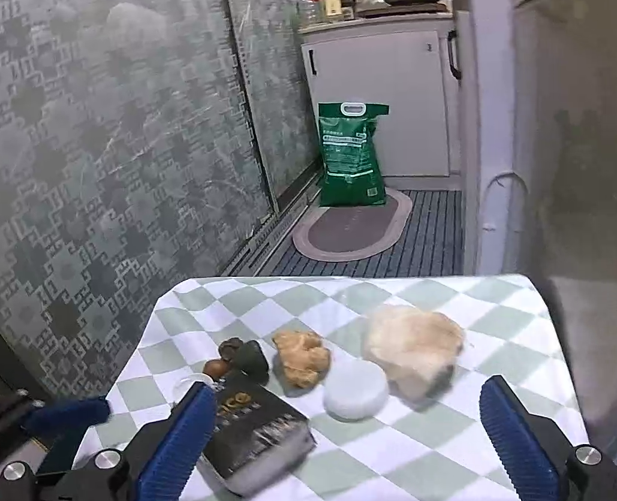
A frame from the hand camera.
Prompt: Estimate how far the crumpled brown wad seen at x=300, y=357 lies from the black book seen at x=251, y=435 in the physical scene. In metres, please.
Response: 0.074 m

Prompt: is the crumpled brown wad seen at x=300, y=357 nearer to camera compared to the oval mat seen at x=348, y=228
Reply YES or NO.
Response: YES

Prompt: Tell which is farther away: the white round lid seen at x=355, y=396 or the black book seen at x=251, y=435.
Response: The white round lid

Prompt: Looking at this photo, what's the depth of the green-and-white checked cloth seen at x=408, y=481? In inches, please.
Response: 5.6 in

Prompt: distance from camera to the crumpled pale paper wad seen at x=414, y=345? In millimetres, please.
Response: 204 mm

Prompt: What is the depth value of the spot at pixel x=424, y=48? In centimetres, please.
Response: 114.6 cm

